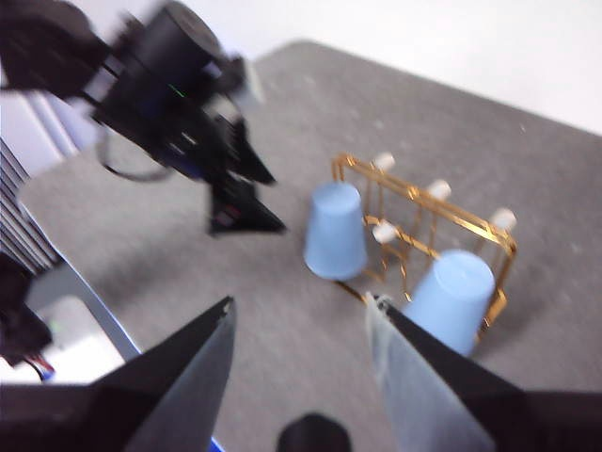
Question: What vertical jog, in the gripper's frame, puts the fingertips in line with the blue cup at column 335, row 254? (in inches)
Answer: Down 5.7 in.

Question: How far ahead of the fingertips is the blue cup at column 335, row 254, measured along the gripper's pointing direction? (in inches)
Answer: 13.6 in.

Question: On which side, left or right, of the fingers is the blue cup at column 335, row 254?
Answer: Right.

